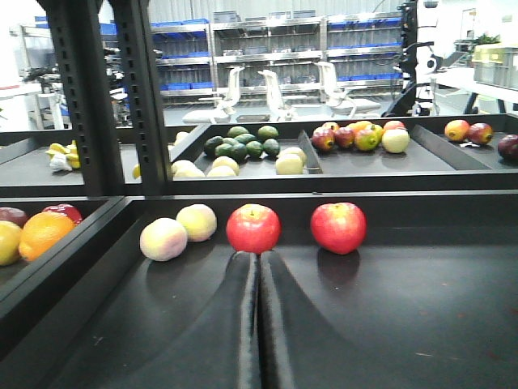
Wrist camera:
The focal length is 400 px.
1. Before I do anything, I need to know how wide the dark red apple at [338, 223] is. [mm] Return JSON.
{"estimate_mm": 96}
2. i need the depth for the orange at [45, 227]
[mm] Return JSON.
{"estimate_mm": 728}
